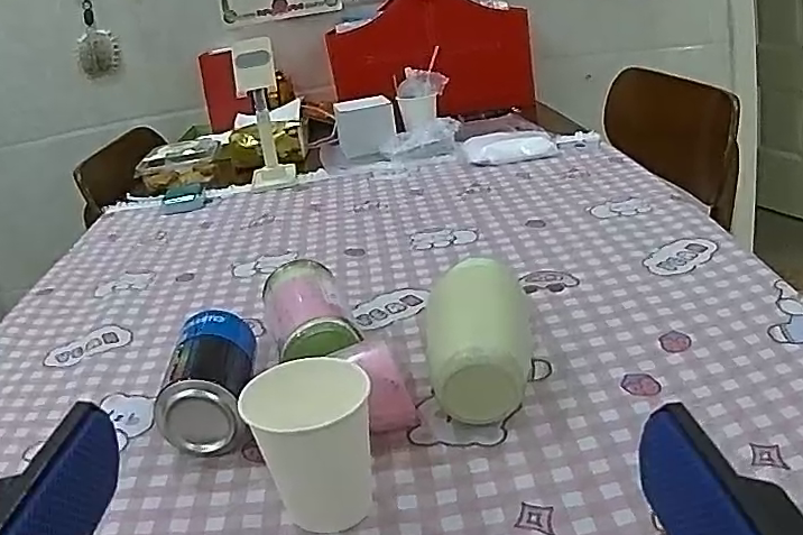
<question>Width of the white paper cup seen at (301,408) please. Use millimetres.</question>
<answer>60 millimetres</answer>
